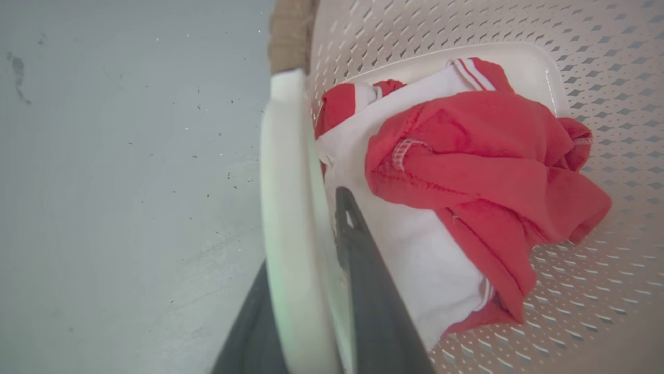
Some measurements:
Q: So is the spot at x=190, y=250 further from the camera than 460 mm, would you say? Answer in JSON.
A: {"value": false}
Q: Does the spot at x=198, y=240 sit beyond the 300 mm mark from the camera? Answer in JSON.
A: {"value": false}
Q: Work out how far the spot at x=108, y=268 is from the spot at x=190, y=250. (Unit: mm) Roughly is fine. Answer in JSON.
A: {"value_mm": 67}
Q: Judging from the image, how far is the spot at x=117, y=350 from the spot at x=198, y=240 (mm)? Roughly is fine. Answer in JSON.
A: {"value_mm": 116}
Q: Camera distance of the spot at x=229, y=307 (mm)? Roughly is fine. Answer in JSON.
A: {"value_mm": 206}
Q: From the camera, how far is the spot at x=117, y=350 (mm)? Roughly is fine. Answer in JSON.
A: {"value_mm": 200}
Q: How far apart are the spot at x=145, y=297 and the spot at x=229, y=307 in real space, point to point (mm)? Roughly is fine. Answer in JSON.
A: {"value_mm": 69}
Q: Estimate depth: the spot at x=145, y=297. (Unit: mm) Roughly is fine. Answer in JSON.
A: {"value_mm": 202}
